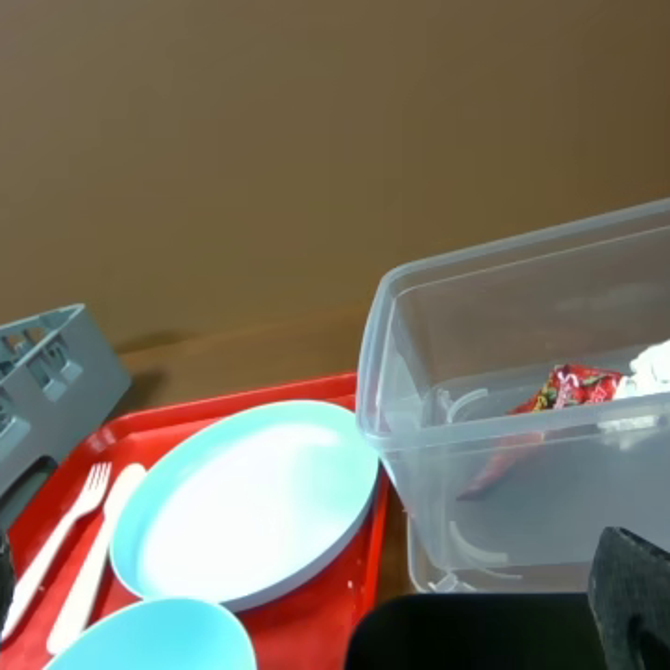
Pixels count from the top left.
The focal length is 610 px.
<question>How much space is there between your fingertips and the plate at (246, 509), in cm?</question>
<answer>31.6 cm</answer>
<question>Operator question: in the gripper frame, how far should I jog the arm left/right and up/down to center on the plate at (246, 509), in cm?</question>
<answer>left: 3.8 cm; down: 20.0 cm</answer>
